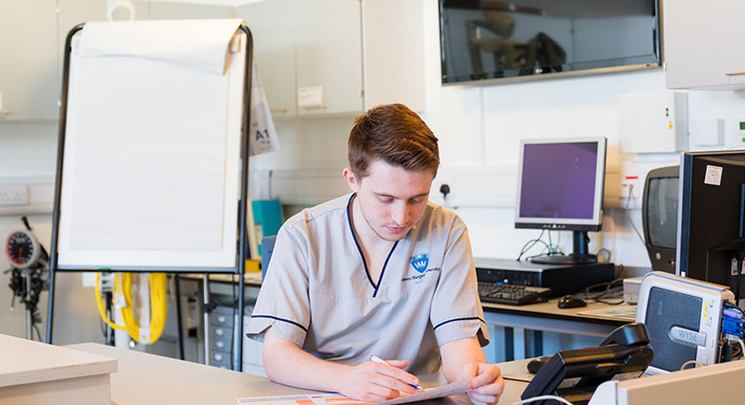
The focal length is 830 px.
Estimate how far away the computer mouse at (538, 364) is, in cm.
183.1
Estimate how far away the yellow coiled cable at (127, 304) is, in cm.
326.8
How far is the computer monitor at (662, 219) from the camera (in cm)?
276.6
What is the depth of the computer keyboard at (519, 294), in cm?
282.8
